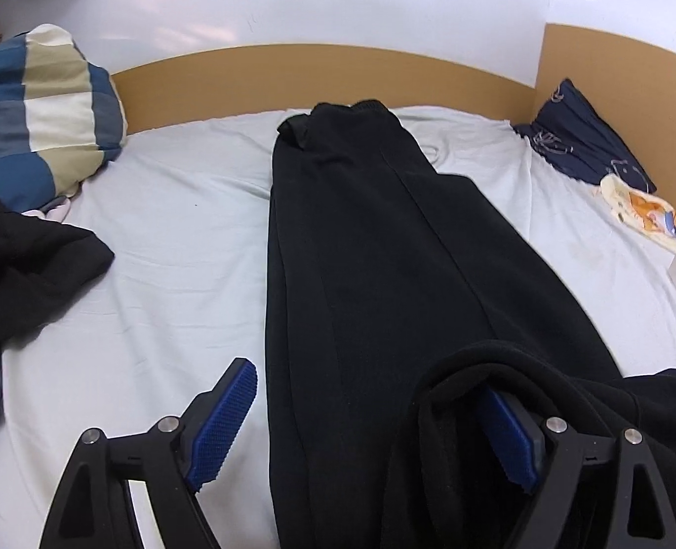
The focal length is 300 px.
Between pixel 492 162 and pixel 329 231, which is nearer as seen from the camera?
pixel 329 231

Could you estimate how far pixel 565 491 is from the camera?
3.7 cm

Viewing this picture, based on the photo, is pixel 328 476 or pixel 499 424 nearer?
pixel 499 424

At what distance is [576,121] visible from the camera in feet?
2.247

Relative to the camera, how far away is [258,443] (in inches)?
5.53

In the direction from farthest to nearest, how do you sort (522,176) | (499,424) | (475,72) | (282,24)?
(475,72), (282,24), (522,176), (499,424)

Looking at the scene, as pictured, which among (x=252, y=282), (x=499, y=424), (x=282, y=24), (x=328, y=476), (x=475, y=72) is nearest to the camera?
(x=499, y=424)

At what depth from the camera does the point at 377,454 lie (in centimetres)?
12.9

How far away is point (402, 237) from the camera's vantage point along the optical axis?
0.261 metres

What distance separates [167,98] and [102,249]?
71.2 centimetres

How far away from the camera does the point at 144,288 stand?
22.6 centimetres

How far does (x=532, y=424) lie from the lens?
0.064 m

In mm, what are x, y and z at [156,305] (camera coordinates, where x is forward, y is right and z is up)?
(211, -147, -25)

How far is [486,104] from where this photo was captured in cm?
91.2

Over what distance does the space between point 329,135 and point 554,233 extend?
34.9cm

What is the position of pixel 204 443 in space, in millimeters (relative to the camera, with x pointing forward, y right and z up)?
(64, -36, -44)

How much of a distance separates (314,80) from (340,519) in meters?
0.967

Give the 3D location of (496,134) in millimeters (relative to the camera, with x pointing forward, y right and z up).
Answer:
(806, 508, 458)

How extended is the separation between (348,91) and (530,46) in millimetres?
795

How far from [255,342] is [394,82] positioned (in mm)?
945

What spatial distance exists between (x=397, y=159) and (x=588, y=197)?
1.572ft

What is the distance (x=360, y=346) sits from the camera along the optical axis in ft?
0.592

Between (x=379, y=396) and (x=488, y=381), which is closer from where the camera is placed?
(x=488, y=381)
